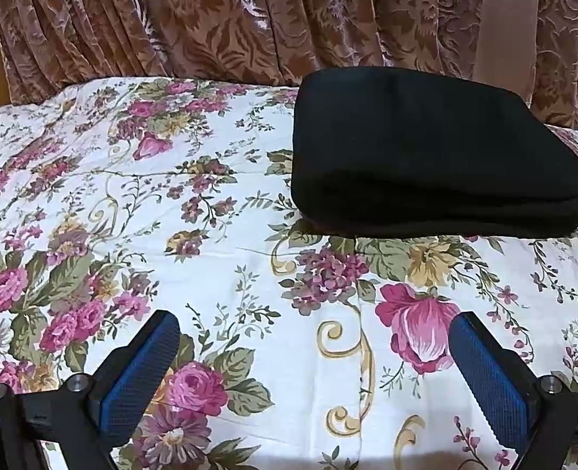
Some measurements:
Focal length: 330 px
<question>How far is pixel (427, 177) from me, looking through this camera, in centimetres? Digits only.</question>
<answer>21.4</answer>
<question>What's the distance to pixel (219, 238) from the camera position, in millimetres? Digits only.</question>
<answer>251</answer>
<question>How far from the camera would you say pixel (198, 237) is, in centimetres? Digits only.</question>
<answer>25.3</answer>
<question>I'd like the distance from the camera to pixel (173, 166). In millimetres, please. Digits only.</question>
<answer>335</answer>
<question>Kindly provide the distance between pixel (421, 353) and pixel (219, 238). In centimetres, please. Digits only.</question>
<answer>16.7</answer>
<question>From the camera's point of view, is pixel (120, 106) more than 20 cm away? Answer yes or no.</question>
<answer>yes</answer>
